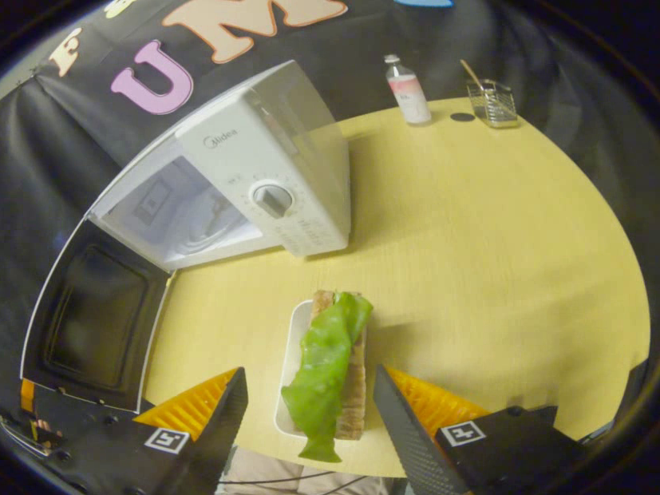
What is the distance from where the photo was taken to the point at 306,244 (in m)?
0.31

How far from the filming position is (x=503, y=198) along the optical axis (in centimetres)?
28.2

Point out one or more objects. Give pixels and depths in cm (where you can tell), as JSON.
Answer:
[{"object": "white microwave oven", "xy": [264, 182], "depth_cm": 23.6}, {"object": "small white rectangular tray", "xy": [288, 366]}, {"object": "green lettuce leaf", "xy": [330, 362], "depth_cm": 11.4}, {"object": "pale wooden desk", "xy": [495, 238], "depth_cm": 25.3}]

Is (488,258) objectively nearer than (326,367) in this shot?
No

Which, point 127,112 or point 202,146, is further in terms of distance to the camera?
point 127,112

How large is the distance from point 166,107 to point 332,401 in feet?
2.88

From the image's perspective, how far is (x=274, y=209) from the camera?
247mm

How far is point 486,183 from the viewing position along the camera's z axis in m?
0.31

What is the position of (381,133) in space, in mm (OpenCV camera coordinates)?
(117, -281, 503)

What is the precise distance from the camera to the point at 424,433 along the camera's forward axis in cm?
6.7

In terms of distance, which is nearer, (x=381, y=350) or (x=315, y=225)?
(x=381, y=350)

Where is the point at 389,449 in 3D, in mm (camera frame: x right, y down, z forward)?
(58, 196, 153)

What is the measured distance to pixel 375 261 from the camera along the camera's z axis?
300 mm

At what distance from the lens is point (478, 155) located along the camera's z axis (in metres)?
0.35

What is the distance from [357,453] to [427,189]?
37.4 centimetres

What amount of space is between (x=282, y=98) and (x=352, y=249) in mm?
223

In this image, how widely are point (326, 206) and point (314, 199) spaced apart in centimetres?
2.1

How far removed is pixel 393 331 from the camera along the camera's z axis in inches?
9.22
